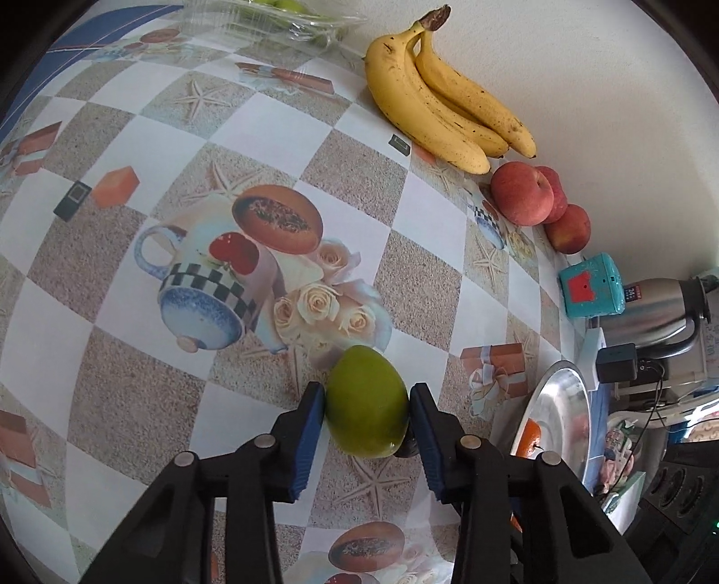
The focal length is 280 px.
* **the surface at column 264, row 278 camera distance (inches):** 5
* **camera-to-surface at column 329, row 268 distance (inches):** 6
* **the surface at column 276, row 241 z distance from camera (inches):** 5
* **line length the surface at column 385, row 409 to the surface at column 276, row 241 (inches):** 4
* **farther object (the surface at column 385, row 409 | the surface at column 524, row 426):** surface at column 524, row 426
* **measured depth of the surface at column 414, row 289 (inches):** 7
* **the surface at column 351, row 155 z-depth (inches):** 7
